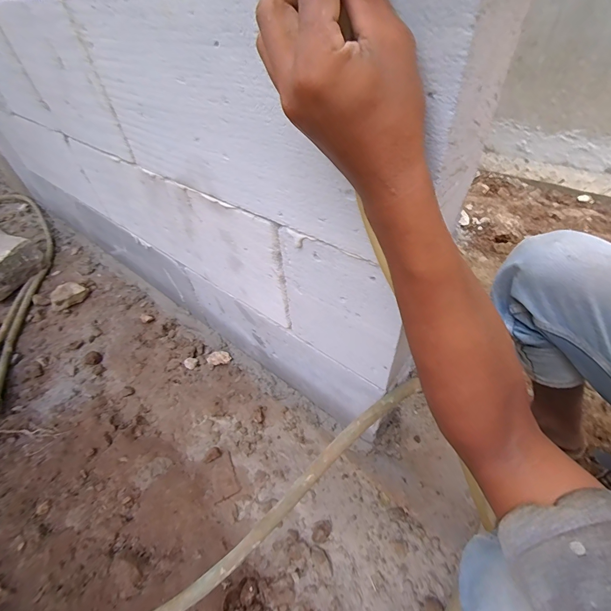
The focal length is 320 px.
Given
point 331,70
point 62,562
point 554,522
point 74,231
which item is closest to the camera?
point 331,70

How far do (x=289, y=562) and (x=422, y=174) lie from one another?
1.857ft

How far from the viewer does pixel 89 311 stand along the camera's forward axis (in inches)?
36.15

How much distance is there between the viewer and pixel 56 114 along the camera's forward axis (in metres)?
0.60

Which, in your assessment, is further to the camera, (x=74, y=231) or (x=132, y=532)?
(x=74, y=231)

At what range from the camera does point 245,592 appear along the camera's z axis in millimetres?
453

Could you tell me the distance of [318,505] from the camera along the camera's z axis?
54.5cm

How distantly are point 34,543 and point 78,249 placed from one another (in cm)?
92.5

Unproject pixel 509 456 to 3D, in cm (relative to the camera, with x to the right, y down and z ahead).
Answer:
(14.6, 10.8, 23.0)

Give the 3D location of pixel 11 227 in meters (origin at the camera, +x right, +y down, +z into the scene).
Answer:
(-1.165, -0.309, 1.277)

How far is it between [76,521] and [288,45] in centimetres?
70.1

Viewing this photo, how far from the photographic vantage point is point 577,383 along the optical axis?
47.6 cm

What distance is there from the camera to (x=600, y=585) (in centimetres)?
17.1

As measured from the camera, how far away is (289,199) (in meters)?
0.33

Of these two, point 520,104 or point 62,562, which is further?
point 520,104

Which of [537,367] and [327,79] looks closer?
[327,79]

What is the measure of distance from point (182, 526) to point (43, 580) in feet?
0.62

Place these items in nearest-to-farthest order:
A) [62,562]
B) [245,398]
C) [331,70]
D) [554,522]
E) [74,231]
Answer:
[331,70], [554,522], [62,562], [245,398], [74,231]

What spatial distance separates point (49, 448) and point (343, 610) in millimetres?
592

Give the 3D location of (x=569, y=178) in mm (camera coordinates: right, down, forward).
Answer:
(994, -477, 1211)

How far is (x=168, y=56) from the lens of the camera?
1.027 feet

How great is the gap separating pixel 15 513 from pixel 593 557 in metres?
0.74

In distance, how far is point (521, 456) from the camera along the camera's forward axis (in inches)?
8.99
